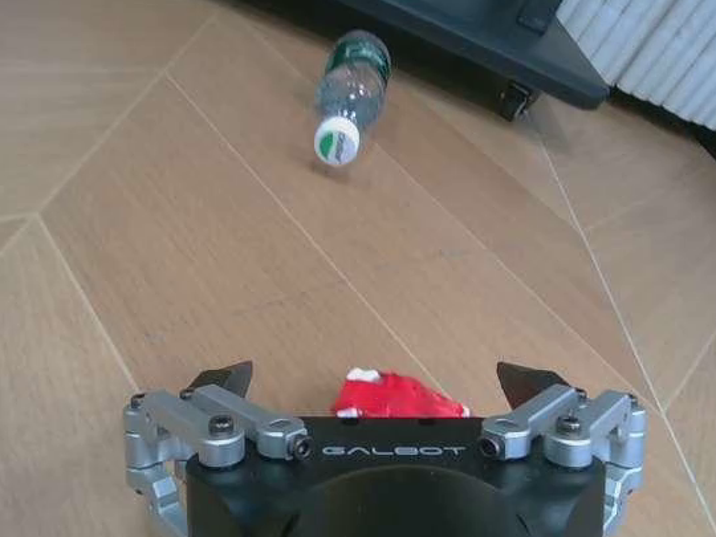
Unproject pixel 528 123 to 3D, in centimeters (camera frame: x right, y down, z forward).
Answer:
(20.7, -17.6, 62.8)

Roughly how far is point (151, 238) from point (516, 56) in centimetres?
43.8

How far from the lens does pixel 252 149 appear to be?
0.365 metres

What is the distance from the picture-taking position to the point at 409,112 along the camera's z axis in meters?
0.514

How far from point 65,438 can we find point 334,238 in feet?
0.622

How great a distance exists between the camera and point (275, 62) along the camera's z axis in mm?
473

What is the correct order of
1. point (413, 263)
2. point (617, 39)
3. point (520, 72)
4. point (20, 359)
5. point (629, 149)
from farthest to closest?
point (617, 39), point (629, 149), point (520, 72), point (413, 263), point (20, 359)

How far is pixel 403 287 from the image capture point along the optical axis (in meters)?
0.329

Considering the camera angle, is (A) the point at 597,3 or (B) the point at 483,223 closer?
(B) the point at 483,223

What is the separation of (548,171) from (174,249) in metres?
0.418

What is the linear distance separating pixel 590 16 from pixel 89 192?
81.2cm

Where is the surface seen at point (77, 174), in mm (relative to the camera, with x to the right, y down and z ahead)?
(-156, -53, 284)

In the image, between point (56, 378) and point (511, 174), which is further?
point (511, 174)

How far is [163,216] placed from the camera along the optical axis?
28.8 cm

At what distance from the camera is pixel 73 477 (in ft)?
0.608

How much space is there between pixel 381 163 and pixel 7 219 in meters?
0.265

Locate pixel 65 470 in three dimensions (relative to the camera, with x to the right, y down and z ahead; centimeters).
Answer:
(-10.5, 7.3, 18.6)

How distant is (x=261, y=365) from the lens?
250mm

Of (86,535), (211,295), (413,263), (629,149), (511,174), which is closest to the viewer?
(86,535)

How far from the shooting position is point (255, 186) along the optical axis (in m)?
0.337

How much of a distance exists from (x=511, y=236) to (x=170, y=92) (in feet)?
0.940

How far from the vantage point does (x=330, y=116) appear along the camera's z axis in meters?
0.393

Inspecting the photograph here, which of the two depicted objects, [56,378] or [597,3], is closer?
[56,378]
